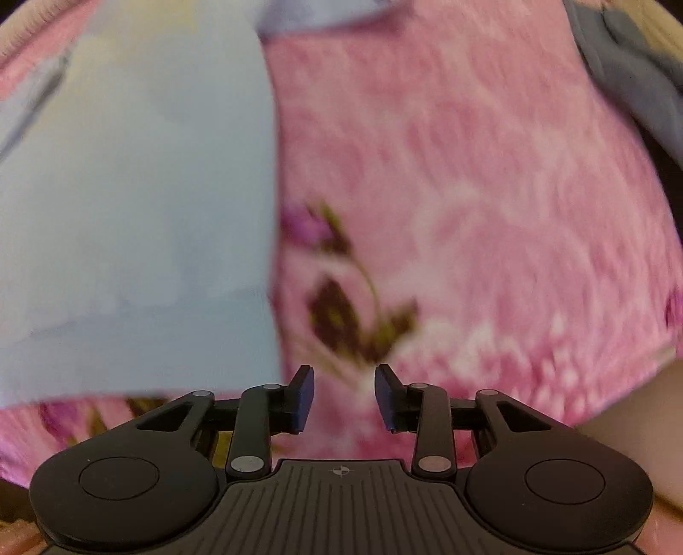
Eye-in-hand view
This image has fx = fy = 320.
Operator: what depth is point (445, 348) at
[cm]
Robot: About 18.9 cm from the camera.
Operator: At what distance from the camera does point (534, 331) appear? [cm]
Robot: Close to 19.2 cm.
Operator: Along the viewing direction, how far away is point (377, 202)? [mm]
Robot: I'd estimate 199 mm.
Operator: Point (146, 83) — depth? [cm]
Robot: I'd estimate 20.6 cm.
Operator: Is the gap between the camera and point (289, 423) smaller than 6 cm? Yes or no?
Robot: no
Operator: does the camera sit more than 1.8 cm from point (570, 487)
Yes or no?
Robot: yes
